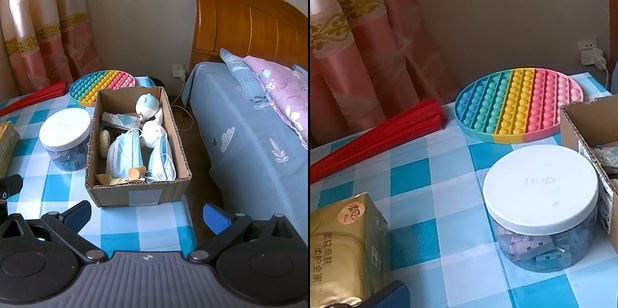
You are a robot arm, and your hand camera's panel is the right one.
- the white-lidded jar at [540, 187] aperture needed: 90 millimetres.
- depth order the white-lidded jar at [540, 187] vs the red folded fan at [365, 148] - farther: The red folded fan.
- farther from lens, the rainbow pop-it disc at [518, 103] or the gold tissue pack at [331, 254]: The rainbow pop-it disc.
